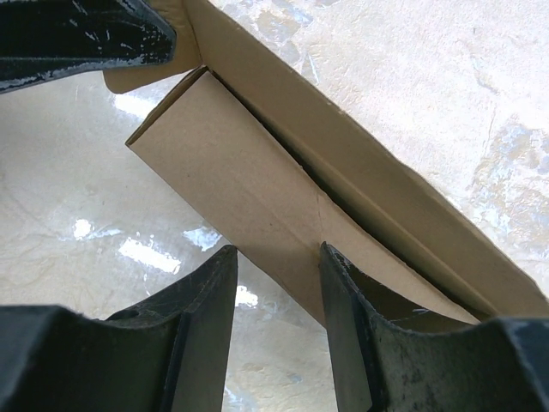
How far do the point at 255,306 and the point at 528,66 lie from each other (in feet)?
0.843

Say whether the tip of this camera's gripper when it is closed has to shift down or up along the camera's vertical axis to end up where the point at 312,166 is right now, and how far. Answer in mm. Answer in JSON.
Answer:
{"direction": "up", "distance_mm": 38}

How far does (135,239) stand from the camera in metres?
0.234

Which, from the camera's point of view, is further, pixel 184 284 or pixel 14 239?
pixel 14 239

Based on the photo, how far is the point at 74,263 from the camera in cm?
23.3

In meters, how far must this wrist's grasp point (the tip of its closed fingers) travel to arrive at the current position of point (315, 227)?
0.019

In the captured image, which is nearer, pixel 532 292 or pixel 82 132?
pixel 532 292

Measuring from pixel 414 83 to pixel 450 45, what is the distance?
38 millimetres

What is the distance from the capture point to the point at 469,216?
0.235 meters

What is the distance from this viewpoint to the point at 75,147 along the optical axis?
9.20 inches

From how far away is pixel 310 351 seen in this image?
0.769 feet

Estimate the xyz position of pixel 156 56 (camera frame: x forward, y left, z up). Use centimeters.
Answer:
(11.3, 4.2, 5.2)

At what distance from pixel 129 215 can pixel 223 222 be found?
0.119 metres

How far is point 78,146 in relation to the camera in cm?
23.4

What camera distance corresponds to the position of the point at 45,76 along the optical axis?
9.5cm

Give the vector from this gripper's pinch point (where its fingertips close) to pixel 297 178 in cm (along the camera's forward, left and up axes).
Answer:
(0.0, -0.8, 3.3)

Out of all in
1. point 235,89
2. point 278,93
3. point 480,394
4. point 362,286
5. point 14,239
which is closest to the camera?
point 480,394

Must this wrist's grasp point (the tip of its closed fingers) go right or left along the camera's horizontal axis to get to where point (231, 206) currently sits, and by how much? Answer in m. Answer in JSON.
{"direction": "left", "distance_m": 0.020}

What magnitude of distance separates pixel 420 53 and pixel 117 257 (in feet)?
0.840

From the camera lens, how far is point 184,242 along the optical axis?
23.4cm

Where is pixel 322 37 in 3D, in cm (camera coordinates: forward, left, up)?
(23.5, -2.9, 12.2)

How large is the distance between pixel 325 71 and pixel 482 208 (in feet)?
0.480

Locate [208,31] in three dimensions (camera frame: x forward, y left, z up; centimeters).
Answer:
(10.9, 2.4, 5.9)

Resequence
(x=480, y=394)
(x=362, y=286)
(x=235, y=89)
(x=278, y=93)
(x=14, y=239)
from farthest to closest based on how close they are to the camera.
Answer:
(x=14, y=239), (x=235, y=89), (x=278, y=93), (x=362, y=286), (x=480, y=394)

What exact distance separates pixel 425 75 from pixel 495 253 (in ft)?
0.480

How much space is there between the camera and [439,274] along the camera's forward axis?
0.573 feet
